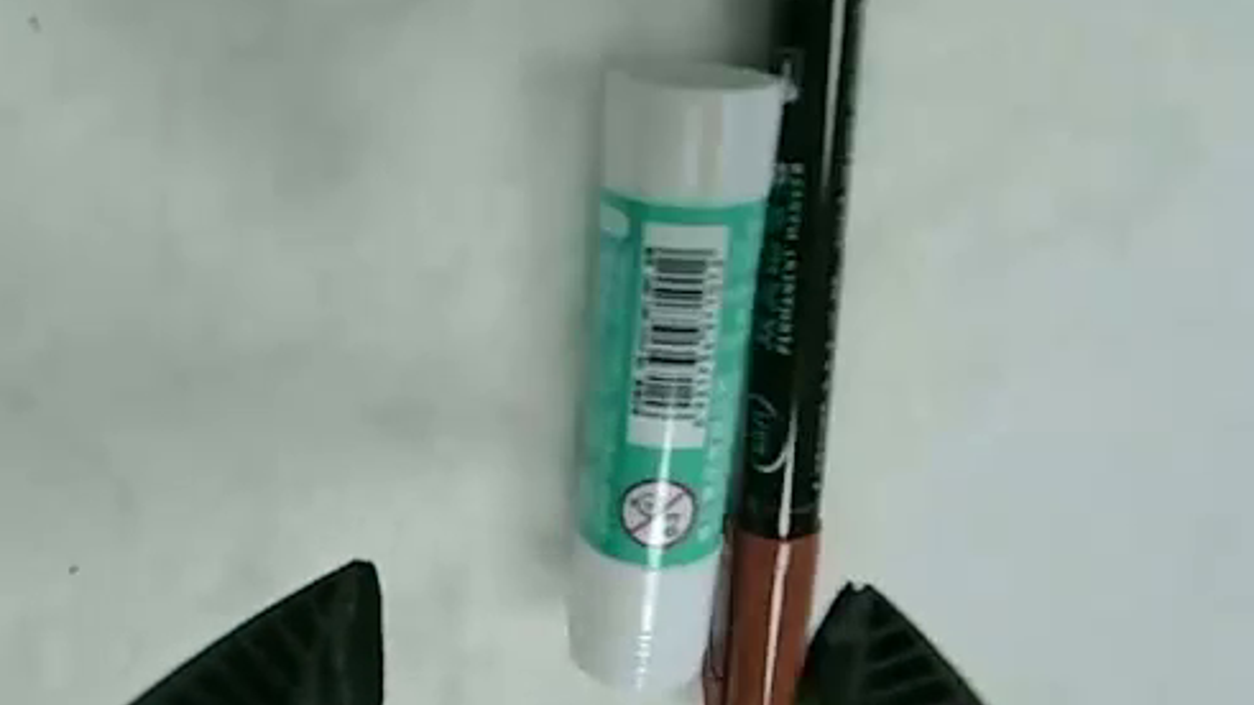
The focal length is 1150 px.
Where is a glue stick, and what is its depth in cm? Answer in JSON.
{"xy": [662, 371], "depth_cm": 16.1}
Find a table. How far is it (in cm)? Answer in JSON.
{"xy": [3, 243], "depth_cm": 16.6}
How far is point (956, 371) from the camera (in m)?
0.18
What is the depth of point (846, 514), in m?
0.19
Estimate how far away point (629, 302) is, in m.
0.16
